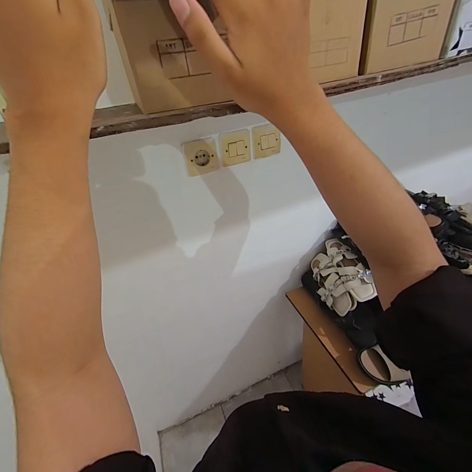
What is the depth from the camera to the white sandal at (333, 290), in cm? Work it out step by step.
Edge pixels: (314, 257), (347, 313)
True size parallel to the image plane ≈ 23.9 cm
Size in the image = √((347 - 314)² + (313 - 257)²) = 65 px
Focal length ≈ 230 px
Depth = focal length · true size / size in the image = 230 · 23.9 / 65 = 84.6 cm
